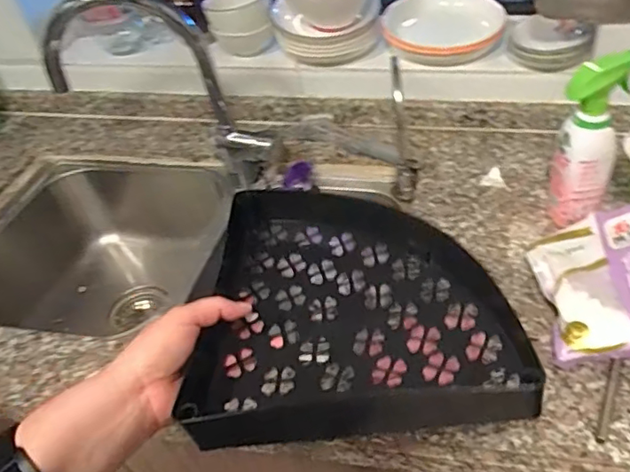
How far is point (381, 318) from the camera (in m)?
0.465
